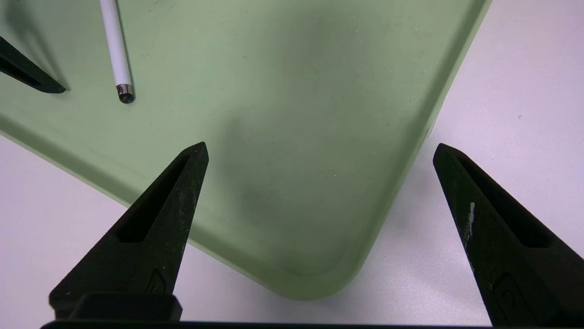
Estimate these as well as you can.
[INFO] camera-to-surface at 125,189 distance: 188 mm
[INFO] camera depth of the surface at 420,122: 160 mm
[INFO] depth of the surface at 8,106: 207 mm
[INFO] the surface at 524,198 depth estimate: 152 mm
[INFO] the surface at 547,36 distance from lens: 153 mm
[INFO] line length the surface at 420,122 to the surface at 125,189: 183 mm
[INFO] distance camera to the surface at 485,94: 157 mm
